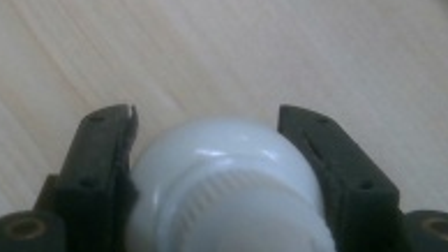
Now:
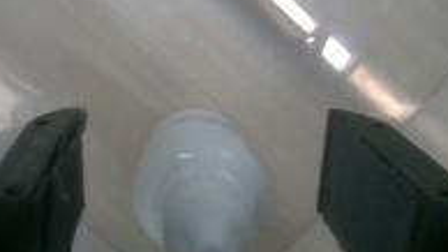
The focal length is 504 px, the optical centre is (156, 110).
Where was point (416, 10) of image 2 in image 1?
out of view
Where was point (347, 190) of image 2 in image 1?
on the gripper
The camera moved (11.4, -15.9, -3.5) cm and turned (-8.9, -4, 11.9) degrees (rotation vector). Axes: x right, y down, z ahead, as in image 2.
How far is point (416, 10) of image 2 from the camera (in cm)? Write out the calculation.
Match in image 1: out of view, so can't triangulate
Estimated depth ≈ 15.9 cm
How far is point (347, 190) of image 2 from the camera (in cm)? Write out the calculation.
Match in image 1: it moves with the camera, so can't triangulate
Estimated depth ≈ 9.5 cm
